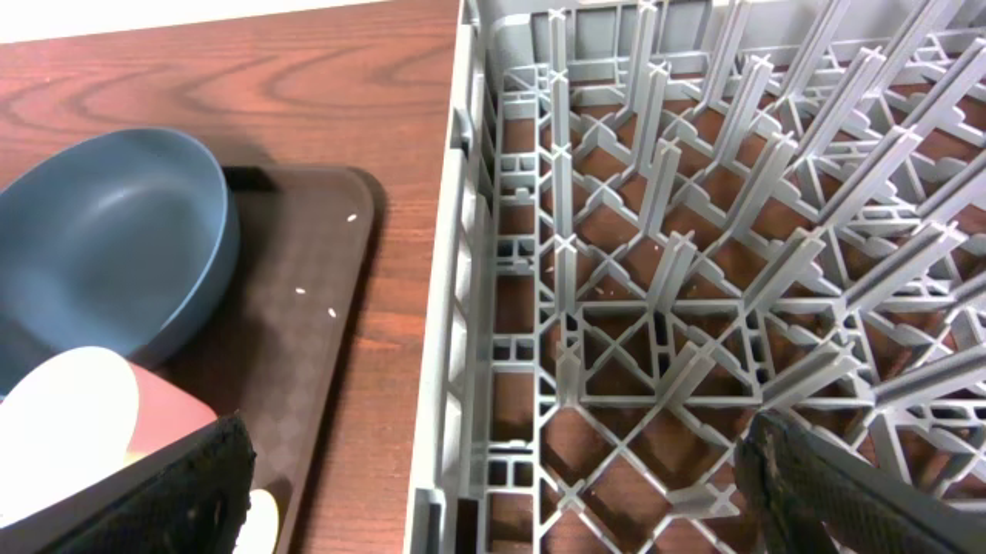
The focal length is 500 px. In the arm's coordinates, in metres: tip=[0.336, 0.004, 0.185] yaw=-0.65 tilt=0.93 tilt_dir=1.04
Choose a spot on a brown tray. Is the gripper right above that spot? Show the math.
Brown tray: at (254, 367)
Spot straight below the gripper: (543, 512)
Gap right in the image ≈ -0.183 m
Gap up in the image ≈ 0.084 m
Image right, in the arm's axes = (cos(yaw), sin(yaw)) = (cos(-0.65), sin(-0.65)) = (0.796, -0.605)
Image up, in the arm's axes = (-sin(yaw), cos(yaw)) = (0.605, 0.796)
Move = gap right × image right + gap up × image up = -0.183 × (0.796, -0.605) + 0.084 × (0.605, 0.796) = (-0.095, 0.178) m
New position = tip + move = (0.336, 0.004) + (-0.095, 0.178) = (0.241, 0.182) m
Length of the move = √((-0.095)² + 0.178²) = 0.202 m
Lined up (within 0.02 m)? 0.202 ≥ 0.02, so no
